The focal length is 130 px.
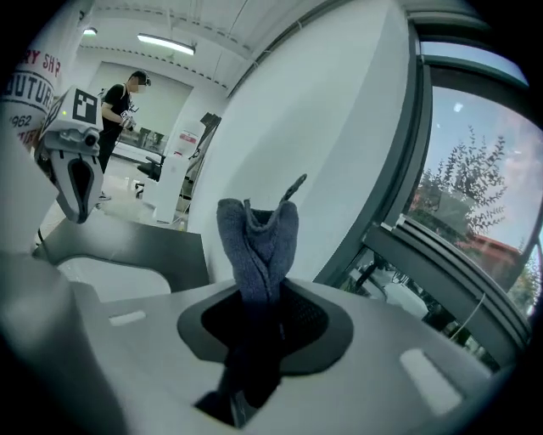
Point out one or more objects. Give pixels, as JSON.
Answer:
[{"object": "bunched grey-blue cloth", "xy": [259, 241]}]

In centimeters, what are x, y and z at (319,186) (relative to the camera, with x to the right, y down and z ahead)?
(7.4, -4.0, 17.7)

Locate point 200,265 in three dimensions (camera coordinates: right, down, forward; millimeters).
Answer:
(-206, 157, 346)

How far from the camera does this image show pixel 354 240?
1.019ft

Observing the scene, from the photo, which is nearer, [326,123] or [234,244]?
[234,244]

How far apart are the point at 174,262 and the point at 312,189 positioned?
39.0 centimetres

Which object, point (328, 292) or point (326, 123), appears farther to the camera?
point (326, 123)

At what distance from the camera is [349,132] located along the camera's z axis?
156 millimetres

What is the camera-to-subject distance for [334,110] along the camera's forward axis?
0.17 metres

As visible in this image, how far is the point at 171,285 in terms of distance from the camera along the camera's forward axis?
0.798 feet

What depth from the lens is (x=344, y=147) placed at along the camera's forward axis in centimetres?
16.2

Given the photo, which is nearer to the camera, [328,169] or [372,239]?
[328,169]

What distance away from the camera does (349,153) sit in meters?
0.17

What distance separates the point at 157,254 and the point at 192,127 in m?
1.52

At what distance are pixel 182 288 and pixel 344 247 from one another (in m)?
0.44

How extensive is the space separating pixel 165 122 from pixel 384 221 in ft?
15.79

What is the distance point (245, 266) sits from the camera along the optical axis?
0.08m

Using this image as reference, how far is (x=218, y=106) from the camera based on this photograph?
2.84 meters
